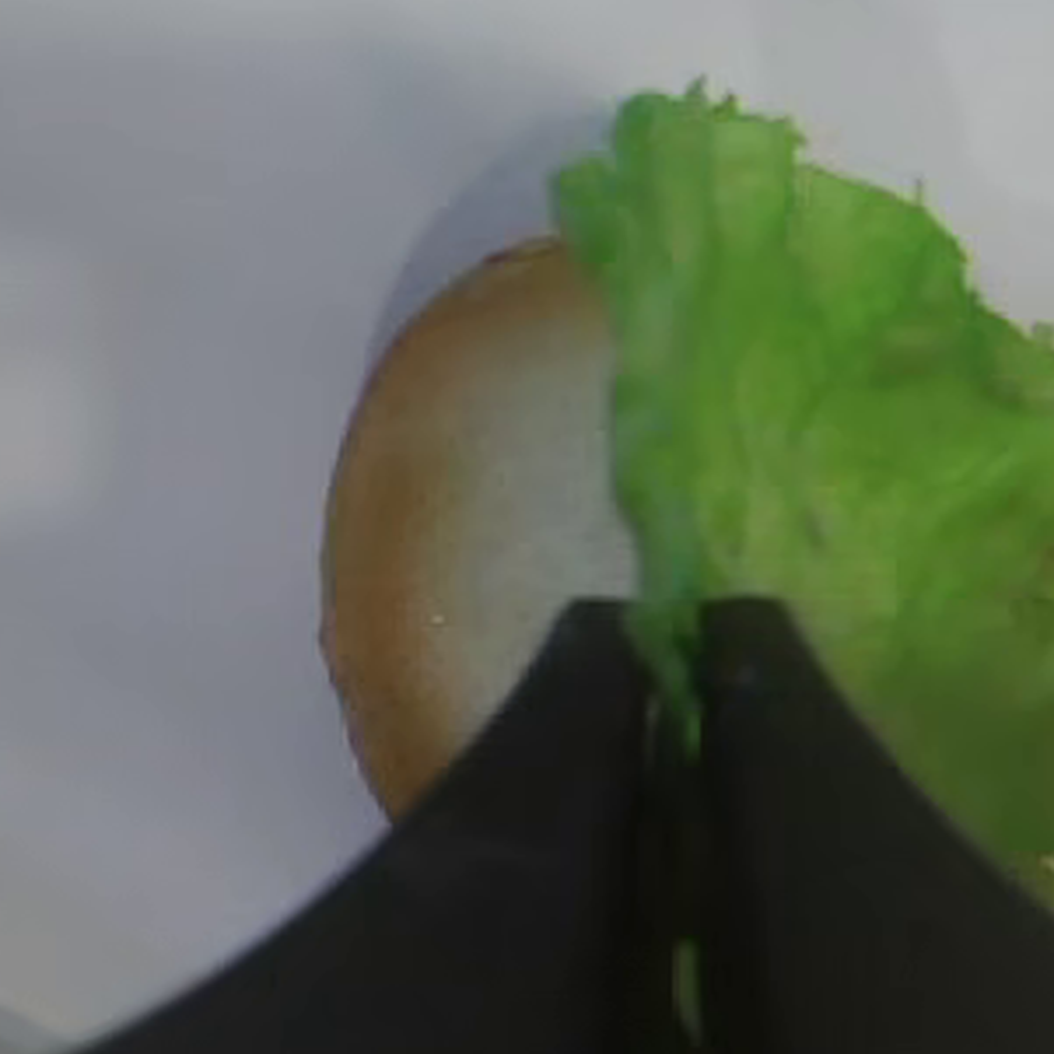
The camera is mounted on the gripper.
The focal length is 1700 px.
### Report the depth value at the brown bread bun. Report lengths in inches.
8.1

